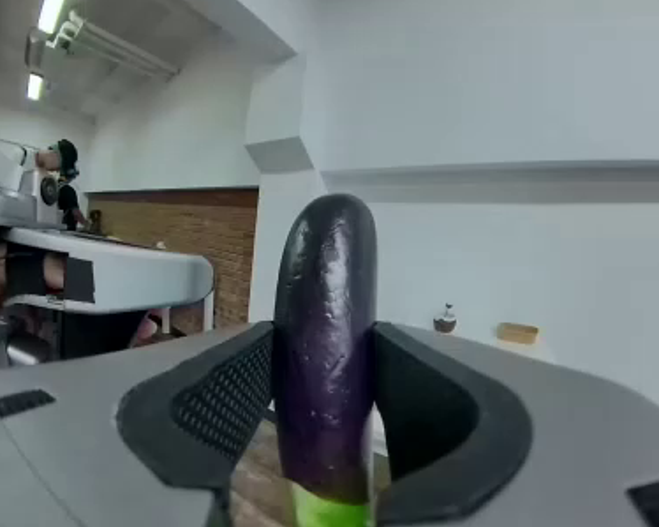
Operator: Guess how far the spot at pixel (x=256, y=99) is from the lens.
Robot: Its depth is about 1.40 metres.
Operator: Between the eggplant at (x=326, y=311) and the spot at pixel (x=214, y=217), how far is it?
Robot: Looks like 2.40 metres.
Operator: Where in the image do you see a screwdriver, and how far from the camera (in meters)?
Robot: This image doesn't seem to have a screwdriver in it.
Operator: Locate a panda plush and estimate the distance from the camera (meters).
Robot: There isn't a panda plush in this view.
